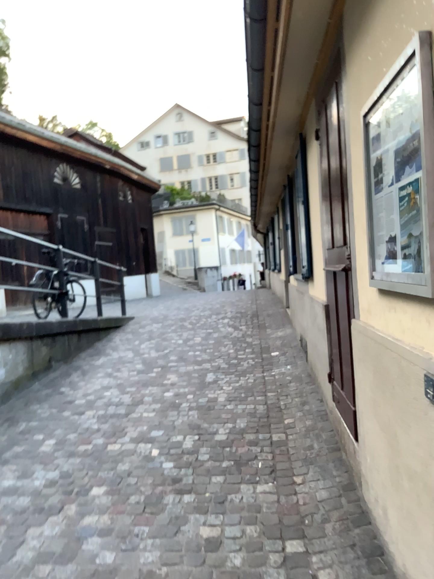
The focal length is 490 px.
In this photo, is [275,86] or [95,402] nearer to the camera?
[275,86]

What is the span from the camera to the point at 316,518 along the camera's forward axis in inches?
96.0

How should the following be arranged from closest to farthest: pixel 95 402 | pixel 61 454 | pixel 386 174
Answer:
pixel 386 174, pixel 61 454, pixel 95 402

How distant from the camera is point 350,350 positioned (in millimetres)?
2898

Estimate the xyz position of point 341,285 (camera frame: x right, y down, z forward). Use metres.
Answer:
(0.84, 0.01, 3.25)

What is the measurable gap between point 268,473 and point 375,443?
966 millimetres

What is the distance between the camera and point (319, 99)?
10.2 feet

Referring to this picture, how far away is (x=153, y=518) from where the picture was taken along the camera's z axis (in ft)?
8.41

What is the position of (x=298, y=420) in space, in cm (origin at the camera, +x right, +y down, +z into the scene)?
(63, 104, 369)

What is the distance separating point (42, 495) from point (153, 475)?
0.65 metres

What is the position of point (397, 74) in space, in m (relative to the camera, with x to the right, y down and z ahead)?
(0.57, -0.65, 1.52)

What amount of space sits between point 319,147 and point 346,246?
70cm

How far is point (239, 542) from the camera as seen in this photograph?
7.59ft

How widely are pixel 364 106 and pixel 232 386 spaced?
3250 millimetres

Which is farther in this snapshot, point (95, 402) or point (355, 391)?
point (95, 402)

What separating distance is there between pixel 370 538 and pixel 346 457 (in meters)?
0.78

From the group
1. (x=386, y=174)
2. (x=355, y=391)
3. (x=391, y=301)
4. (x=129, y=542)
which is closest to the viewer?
(x=386, y=174)

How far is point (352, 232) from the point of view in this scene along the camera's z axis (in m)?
2.42

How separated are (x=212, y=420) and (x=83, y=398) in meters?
1.44

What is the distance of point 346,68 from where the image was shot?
7.79 ft

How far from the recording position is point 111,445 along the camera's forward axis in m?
3.48

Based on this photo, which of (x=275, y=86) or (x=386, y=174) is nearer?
(x=386, y=174)

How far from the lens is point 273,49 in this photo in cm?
286
